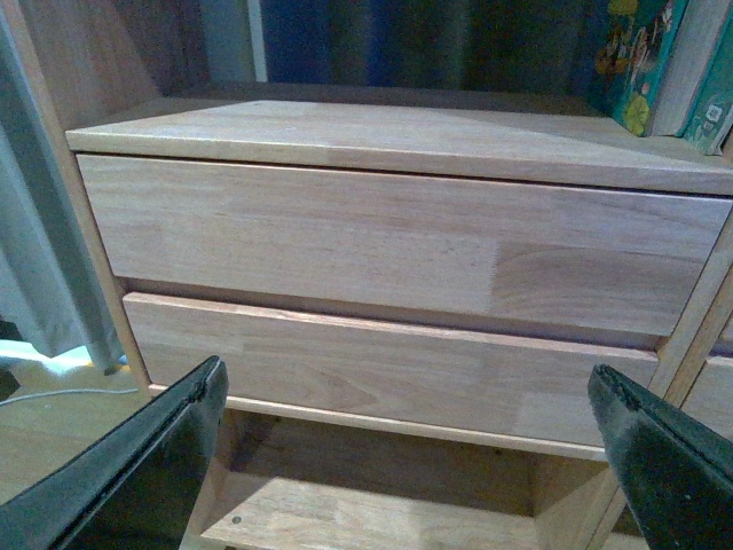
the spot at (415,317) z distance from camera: 444 millimetres
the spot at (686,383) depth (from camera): 425 millimetres
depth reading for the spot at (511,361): 441 millimetres
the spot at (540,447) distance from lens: 495 millimetres
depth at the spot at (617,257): 370 millimetres
